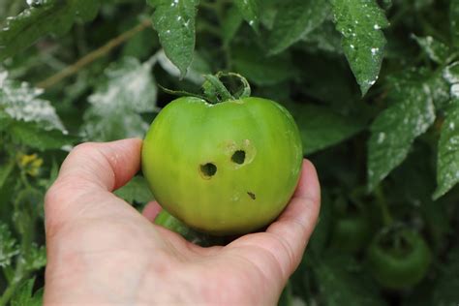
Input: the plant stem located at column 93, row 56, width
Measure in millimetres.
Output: 6 millimetres
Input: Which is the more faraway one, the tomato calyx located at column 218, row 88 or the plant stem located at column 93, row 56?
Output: the plant stem
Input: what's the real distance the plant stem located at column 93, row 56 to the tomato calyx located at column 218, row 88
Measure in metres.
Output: 0.221 metres
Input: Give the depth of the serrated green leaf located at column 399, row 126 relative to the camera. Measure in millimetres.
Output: 536 millimetres
